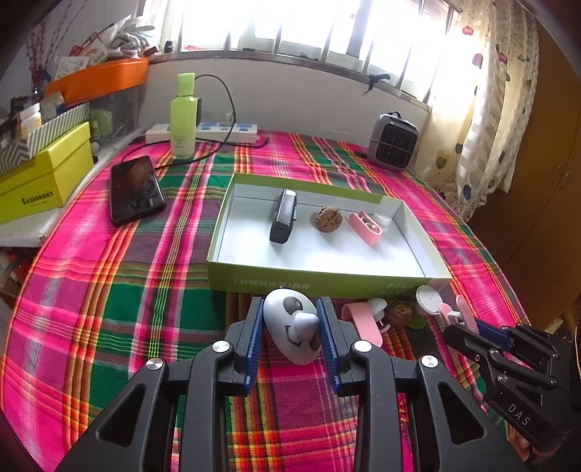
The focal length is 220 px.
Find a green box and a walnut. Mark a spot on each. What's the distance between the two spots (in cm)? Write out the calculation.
Green box: pixel (333, 264), depth ≈ 22.4 cm
Walnut: pixel (329, 218), depth ≈ 24.3 cm
Offset across the image ≈ 4.9 cm
Depth offset = 24.3 − 22.4 = 1.9 cm
Straight-line distance = √(offset across the image² + depth offset²) = √(4.9² + 1.9²) = 5.3 cm
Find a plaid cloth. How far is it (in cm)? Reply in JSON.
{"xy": [109, 298], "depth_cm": 14.5}
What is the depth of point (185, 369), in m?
0.066
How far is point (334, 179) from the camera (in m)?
0.372
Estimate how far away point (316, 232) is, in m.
0.256
